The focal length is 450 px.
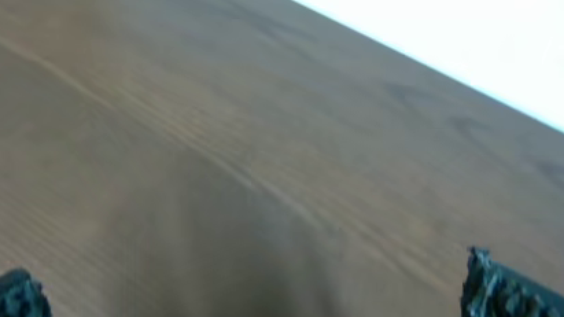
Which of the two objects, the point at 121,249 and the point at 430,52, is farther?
the point at 430,52

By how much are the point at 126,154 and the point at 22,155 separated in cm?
8.0

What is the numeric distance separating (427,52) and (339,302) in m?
0.400

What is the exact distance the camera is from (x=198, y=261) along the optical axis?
32.7cm

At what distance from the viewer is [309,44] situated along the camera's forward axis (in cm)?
56.6

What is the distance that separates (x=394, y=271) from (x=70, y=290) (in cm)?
24.6

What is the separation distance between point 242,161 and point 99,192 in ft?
0.414

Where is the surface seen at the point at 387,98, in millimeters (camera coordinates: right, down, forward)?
(125, -73, 537)

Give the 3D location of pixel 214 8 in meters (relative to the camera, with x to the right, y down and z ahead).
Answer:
(-0.087, -0.193, 0.561)

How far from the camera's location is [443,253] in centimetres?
40.4

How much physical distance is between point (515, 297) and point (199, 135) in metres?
0.350

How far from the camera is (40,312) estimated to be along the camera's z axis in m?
0.096

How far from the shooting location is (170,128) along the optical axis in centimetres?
40.4

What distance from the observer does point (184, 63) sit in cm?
47.1

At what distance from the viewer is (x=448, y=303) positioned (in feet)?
1.210

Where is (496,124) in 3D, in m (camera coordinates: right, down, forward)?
(0.265, -0.044, 0.569)

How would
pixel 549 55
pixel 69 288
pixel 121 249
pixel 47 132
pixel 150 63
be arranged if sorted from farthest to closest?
1. pixel 549 55
2. pixel 150 63
3. pixel 47 132
4. pixel 121 249
5. pixel 69 288

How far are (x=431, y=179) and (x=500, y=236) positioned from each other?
0.081 m

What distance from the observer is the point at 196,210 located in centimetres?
35.5

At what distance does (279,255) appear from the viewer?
0.350m

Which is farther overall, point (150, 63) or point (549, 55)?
point (549, 55)

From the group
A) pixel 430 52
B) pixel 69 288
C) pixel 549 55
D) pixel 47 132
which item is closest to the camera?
pixel 69 288

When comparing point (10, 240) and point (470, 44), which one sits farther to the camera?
point (470, 44)
